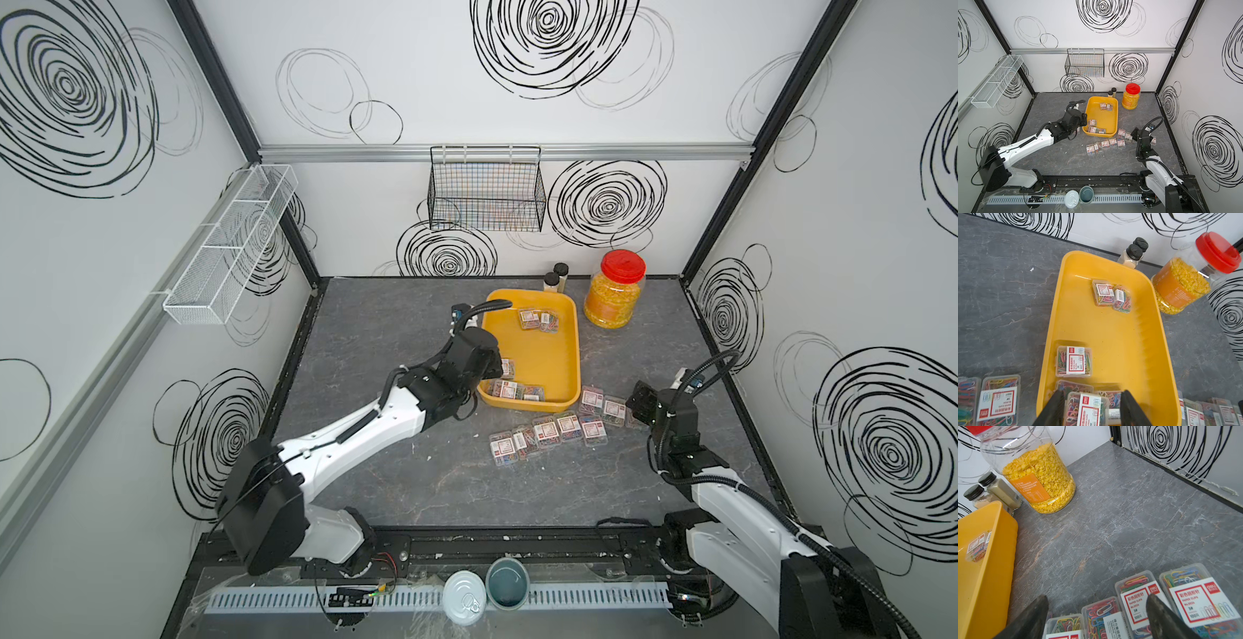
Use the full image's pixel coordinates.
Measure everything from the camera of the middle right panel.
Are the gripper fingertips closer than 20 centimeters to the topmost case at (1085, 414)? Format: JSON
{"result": true}
